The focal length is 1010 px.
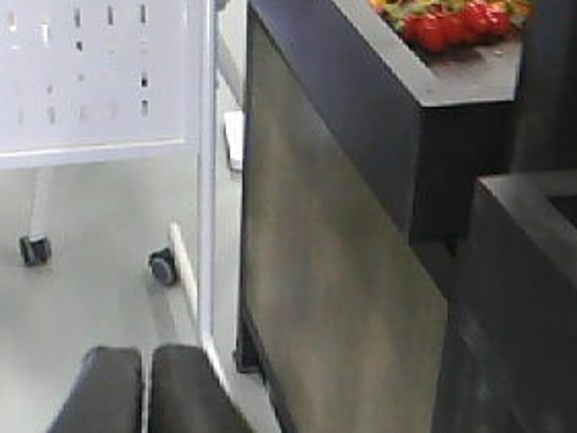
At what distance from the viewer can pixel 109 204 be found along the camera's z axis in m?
1.93

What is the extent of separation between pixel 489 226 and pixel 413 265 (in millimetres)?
277

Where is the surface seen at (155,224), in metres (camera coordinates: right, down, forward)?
(-0.248, 0.016, 1.881)

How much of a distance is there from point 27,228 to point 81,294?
23.9 centimetres

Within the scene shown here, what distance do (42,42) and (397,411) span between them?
0.61 m

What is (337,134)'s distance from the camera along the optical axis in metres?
0.80

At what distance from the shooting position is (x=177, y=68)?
4.106ft

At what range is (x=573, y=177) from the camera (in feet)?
1.83

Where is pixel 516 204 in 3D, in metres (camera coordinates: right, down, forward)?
(0.111, -0.007, 0.525)

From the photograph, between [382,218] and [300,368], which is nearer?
[382,218]

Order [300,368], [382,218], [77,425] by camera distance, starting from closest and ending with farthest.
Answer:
[77,425]
[382,218]
[300,368]

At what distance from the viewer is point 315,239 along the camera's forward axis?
107.6 cm

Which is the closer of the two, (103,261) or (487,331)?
(487,331)

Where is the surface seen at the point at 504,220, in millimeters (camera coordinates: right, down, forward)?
(104, 1, 522)

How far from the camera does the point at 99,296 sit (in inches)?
66.06

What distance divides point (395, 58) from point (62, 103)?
0.65 metres

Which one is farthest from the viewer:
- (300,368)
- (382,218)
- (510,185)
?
(300,368)

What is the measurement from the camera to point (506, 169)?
2.021ft

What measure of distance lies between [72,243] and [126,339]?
30.3 centimetres

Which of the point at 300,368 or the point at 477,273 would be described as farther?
the point at 300,368

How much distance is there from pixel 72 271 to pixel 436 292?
1.07 meters

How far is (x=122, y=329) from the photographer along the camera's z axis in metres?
1.60

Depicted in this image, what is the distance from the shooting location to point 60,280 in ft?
5.61
